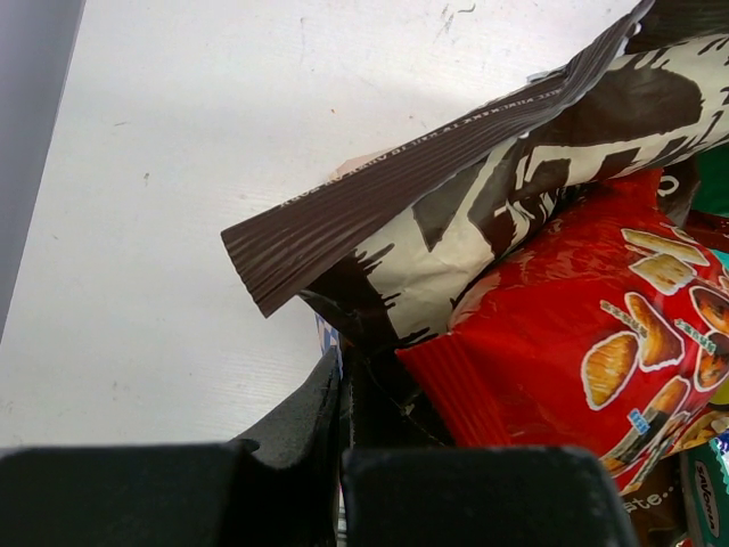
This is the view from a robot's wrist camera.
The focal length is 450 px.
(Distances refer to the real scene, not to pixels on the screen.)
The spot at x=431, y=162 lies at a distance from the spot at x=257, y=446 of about 6.8 cm.
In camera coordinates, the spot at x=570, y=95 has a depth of 10.3 cm.
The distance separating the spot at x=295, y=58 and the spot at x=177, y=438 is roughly 32.5 cm.
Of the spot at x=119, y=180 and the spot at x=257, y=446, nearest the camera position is the spot at x=257, y=446.
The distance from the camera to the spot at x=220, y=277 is 35.8 cm.
